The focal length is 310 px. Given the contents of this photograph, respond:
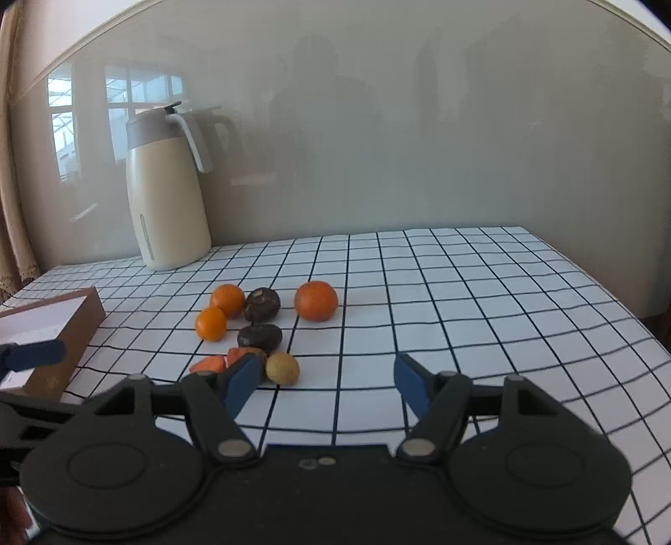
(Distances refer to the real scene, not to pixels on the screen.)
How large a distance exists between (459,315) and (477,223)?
0.30 m

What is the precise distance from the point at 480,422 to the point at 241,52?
23.75 inches

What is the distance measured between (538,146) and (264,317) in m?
0.55

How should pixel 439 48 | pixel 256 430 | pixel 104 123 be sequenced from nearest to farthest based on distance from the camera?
pixel 256 430, pixel 439 48, pixel 104 123

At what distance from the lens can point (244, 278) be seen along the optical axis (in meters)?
0.42

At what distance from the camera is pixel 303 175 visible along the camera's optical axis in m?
0.51

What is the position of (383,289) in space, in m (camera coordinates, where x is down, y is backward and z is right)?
(0.006, -0.357, 0.065)

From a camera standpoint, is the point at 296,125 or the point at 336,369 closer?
the point at 336,369

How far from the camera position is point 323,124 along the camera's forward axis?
0.47 metres

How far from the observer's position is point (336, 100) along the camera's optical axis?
1.484 feet

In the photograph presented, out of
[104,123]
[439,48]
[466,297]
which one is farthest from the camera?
[104,123]

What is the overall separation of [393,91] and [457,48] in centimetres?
15.0

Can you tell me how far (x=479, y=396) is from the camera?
80 millimetres

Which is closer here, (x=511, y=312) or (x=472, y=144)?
(x=511, y=312)

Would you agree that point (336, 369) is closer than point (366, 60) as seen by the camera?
Yes

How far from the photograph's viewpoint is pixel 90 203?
0.56m

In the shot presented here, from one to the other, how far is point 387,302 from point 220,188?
0.38 metres

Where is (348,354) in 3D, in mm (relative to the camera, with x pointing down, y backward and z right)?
(60, -260, 17)

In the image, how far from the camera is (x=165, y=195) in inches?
17.16

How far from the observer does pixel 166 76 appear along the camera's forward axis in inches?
17.24

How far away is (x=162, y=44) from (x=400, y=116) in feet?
1.59

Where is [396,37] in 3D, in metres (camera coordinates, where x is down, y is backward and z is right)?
(-0.410, -0.390, 0.115)

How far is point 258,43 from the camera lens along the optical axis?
411 millimetres
